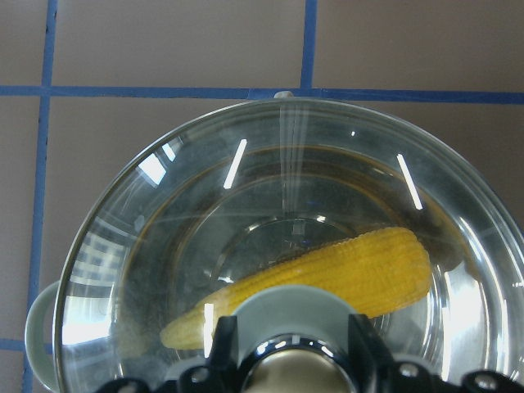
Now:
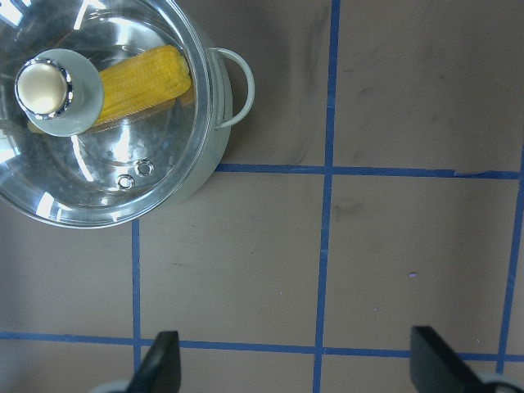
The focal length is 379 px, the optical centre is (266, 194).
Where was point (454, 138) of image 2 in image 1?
out of view
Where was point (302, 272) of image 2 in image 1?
out of view
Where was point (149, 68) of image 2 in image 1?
[384, 271]
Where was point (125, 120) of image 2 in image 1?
hidden
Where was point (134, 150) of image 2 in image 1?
hidden
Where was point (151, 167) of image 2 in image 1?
out of view
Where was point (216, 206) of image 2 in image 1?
out of view
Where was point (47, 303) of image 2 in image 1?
out of view
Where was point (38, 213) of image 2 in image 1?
out of view
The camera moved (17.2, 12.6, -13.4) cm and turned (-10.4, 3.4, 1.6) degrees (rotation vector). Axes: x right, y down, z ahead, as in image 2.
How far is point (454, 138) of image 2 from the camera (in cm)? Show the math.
In image 1: out of view, so can't triangulate
Depth ~ 45.8 cm
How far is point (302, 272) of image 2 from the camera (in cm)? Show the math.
In image 1: out of view, so can't triangulate
Depth ~ 48.8 cm
